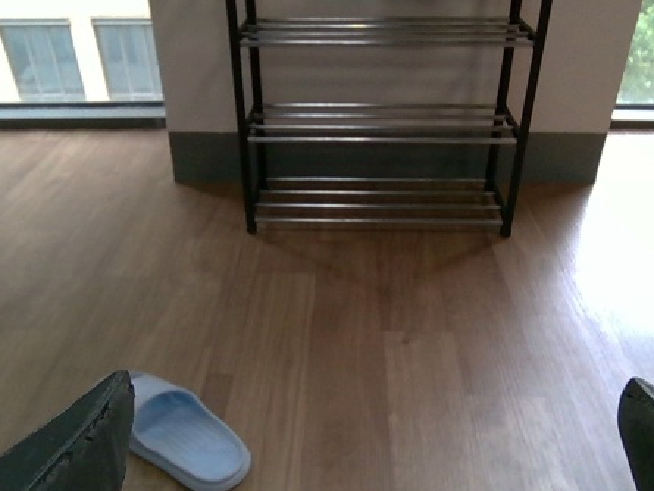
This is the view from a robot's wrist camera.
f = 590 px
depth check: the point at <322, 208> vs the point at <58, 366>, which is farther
the point at <322, 208>
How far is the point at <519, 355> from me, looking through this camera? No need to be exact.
33 inches
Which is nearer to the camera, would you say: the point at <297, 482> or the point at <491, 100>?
the point at <297, 482>
